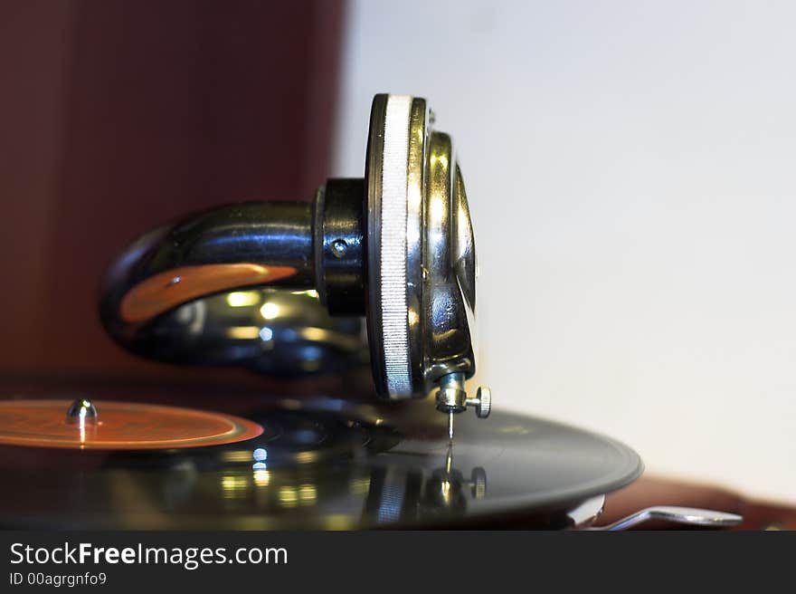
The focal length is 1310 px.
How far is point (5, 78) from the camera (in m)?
0.375
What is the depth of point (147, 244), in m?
0.289
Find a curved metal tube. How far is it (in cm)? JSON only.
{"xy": [203, 280], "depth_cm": 28.1}
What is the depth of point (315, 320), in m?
0.366
